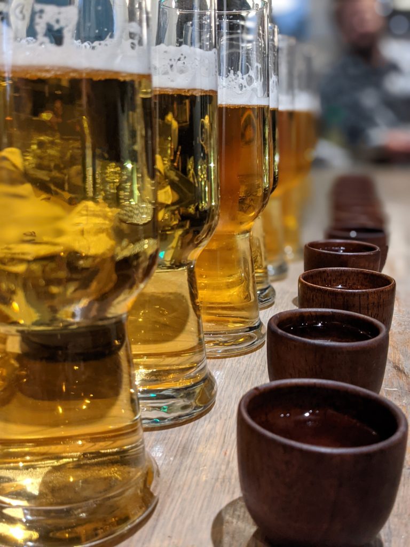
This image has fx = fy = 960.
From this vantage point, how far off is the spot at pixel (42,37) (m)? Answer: The camera is 0.359 metres from the spot at pixel (42,37).
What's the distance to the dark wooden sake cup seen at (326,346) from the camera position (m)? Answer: 0.404 metres.
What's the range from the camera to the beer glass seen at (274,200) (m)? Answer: The depth is 0.719 metres.
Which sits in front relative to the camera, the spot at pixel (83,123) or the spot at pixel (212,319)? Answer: Should be the spot at pixel (83,123).
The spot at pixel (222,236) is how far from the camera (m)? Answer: The depth is 0.534 metres.
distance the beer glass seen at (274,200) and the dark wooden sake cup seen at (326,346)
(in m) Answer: Close to 0.326 metres.
